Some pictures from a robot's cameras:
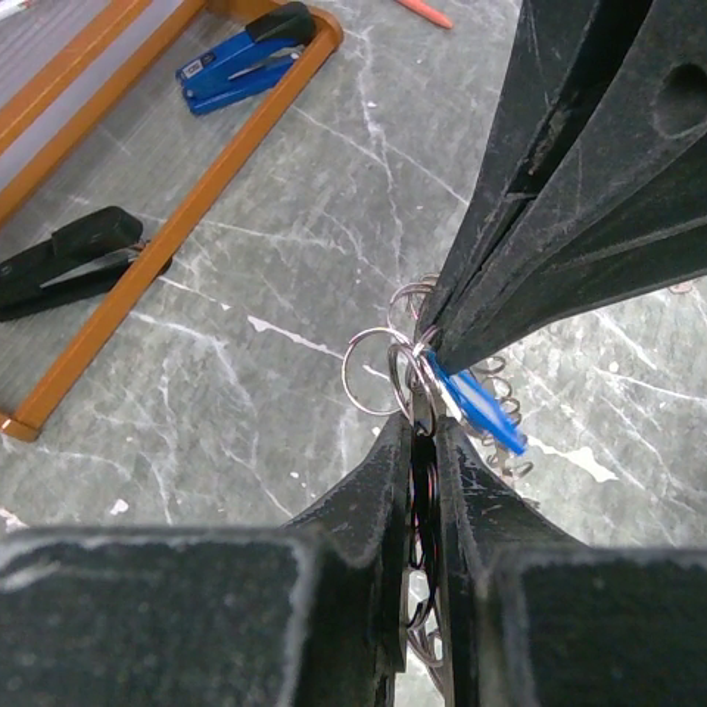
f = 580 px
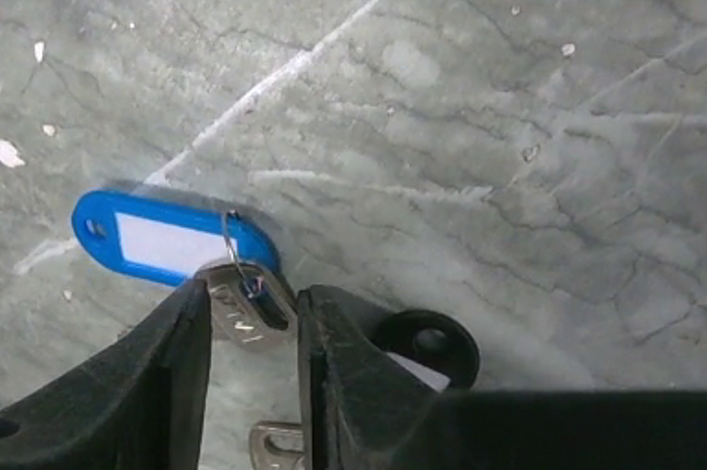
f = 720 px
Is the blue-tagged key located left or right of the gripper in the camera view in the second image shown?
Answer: Left
